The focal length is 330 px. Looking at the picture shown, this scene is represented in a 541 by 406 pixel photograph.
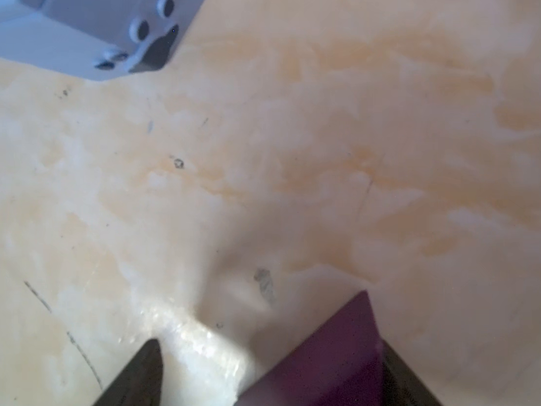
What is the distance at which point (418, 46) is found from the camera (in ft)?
0.302

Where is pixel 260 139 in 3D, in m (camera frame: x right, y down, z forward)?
(-0.003, -0.019, 0.102)

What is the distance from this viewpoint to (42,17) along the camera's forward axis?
59 mm

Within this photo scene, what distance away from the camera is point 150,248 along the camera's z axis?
113 millimetres

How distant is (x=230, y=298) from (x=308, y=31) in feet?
0.269

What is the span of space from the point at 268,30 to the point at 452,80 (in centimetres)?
5.4

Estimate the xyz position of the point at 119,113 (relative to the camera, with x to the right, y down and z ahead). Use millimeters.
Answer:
(-51, -28, 107)

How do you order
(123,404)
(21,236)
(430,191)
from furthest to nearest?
(21,236) → (430,191) → (123,404)

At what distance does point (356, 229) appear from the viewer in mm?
102

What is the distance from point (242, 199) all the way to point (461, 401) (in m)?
0.086

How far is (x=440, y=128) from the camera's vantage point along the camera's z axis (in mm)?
94

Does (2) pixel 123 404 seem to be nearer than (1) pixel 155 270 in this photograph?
Yes

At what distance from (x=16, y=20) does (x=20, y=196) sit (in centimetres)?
7.8

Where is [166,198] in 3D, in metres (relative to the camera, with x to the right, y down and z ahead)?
(-0.035, -0.002, 0.109)

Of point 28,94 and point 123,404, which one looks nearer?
point 123,404

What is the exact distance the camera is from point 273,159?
102 mm

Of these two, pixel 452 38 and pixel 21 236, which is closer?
pixel 452 38

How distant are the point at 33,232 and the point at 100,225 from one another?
2.8cm

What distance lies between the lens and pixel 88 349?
4.81 inches

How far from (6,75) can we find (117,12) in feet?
0.236

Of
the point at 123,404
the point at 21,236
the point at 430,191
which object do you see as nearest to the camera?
the point at 123,404

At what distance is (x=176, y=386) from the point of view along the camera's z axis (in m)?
0.119

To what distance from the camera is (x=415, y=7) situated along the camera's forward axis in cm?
9.1
